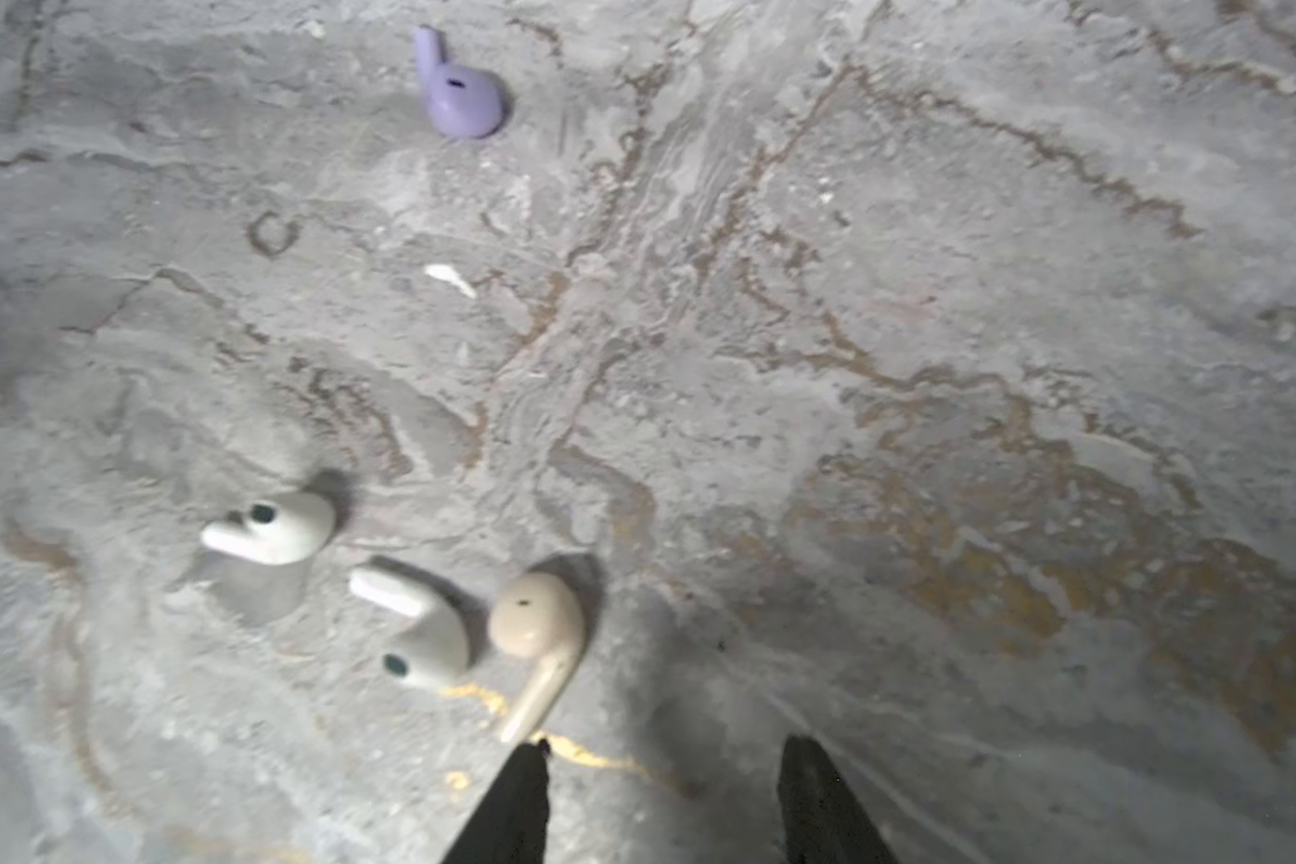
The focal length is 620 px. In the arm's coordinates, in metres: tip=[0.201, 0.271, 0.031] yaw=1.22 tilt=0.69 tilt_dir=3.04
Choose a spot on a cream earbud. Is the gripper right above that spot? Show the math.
Cream earbud: at (534, 638)
Going straight down, the gripper lands at: (684, 732)
Error right in the image ≈ -0.027 m
Error up in the image ≈ 0.016 m
Image right, in the arm's axes = (cos(yaw), sin(yaw)) = (cos(1.22), sin(1.22)) = (0.344, 0.939)
Image up, in the arm's axes = (-sin(yaw), cos(yaw)) = (-0.939, 0.344)
Move = error right * image right + error up * image up = -0.027 * (0.344, 0.939) + 0.016 * (-0.939, 0.344) = (-0.024, -0.020) m
Target = tip + move = (0.201, 0.271) + (-0.024, -0.020) = (0.177, 0.251) m
Distance to move = sqrt((-0.024)^2 + (-0.020)^2) = 0.031 m
Lined up (within 0.02 m)? 0.031 >= 0.02, so no
